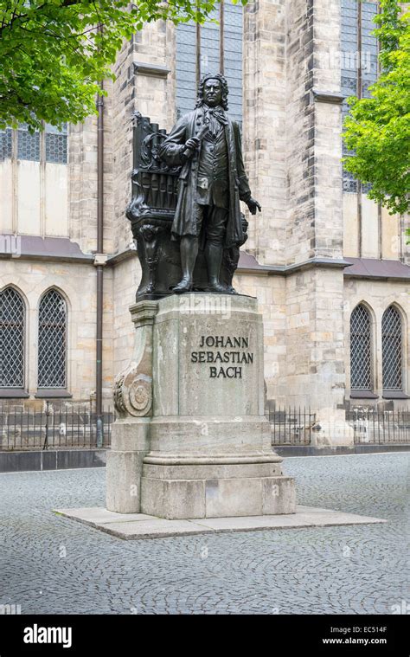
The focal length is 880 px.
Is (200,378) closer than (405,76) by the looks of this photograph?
Yes

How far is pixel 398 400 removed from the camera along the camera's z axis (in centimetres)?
2642

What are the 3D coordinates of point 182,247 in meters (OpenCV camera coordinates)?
(-0.25, -0.89, 9.63)

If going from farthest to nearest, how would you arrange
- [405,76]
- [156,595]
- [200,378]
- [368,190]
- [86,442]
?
[368,190] > [86,442] > [405,76] > [200,378] > [156,595]

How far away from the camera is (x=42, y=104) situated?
10320 millimetres

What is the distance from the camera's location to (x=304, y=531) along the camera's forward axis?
26.1 feet

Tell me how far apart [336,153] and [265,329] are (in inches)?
202

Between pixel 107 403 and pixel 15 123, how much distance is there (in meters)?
13.7

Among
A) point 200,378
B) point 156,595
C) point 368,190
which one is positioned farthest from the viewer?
point 368,190

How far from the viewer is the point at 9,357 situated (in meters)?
23.1

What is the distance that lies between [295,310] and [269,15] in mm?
8652

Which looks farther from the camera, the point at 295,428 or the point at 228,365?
the point at 295,428

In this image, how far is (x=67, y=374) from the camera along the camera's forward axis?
23641 mm

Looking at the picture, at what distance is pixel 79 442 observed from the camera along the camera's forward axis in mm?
21484

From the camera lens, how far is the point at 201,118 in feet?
31.6

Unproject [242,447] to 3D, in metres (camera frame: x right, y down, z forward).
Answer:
(0.38, 1.22, 9.02)

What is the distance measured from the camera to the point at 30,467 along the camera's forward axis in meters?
16.9

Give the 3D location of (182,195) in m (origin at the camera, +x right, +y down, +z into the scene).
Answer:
(-0.25, -1.45, 9.57)

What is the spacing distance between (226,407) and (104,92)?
742 centimetres

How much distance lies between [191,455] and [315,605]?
3.74 metres

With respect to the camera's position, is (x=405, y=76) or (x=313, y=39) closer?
(x=405, y=76)

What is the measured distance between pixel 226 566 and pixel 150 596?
1066 mm

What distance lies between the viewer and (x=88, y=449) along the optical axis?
18359mm
